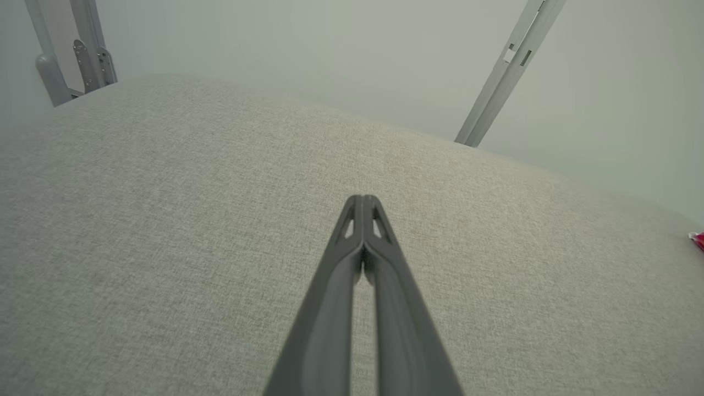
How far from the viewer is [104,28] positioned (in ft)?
2.100

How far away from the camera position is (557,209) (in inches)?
12.75

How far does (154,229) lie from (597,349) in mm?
334

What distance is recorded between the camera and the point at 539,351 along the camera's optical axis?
179 millimetres

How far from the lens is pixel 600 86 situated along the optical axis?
0.616m

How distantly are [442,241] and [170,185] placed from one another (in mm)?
232

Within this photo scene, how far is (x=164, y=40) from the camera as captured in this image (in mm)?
646

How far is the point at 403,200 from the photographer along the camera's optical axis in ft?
0.865

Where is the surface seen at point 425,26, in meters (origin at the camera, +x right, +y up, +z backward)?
(0.159, 0.352, -0.577)

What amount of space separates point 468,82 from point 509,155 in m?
0.254

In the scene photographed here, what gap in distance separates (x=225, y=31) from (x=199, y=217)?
1.989ft

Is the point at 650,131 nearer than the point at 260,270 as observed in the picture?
No

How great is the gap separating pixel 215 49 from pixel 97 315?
0.685m

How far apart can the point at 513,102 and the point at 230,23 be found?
70.7 centimetres

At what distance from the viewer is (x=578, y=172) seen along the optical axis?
75.8 centimetres

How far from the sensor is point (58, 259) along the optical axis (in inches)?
5.99

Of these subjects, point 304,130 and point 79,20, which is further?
point 79,20

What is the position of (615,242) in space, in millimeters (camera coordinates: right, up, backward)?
(310, -64, -302)

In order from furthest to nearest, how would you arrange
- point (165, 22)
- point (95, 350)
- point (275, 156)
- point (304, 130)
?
point (165, 22), point (304, 130), point (275, 156), point (95, 350)

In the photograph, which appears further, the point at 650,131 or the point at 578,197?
the point at 650,131

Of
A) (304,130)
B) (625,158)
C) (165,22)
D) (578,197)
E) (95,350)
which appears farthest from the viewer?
(625,158)

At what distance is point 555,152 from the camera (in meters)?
0.728

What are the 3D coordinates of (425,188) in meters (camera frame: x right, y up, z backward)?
(0.079, 0.000, -0.288)
